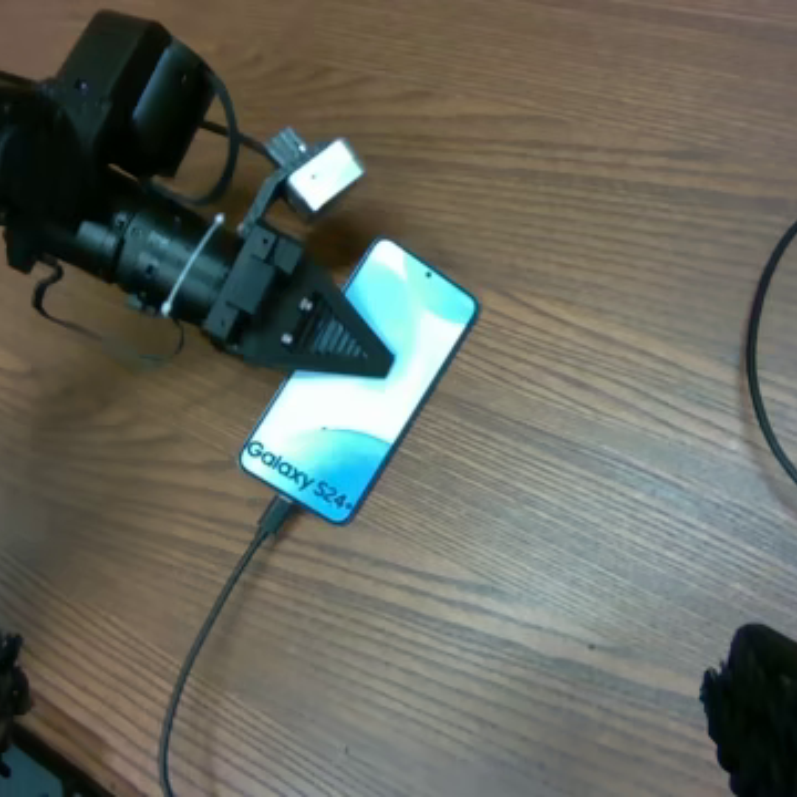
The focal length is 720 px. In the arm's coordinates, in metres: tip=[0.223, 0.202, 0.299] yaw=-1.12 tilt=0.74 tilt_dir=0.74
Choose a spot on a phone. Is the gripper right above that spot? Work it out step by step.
Phone: pixel (324, 441)
Spot straight below the gripper: (528, 614)
Error right in the image ≈ -0.113 m
Error up in the image ≈ 0.097 m
Image right, in the arm's axes = (cos(yaw), sin(yaw)) = (cos(-1.12), sin(-1.12)) = (0.436, -0.900)
Image up, in the arm's axes = (-sin(yaw), cos(yaw)) = (0.900, 0.436)
Move = error right × image right + error up × image up = -0.113 × (0.436, -0.900) + 0.097 × (0.900, 0.436) = (0.038, 0.144) m
New position = tip + move = (0.223, 0.202) + (0.038, 0.144) = (0.261, 0.346) m
Distance to move = √(0.038² + 0.144²) = 0.149 m
Lined up (within 0.02 m)? 0.149 ≥ 0.02, so no
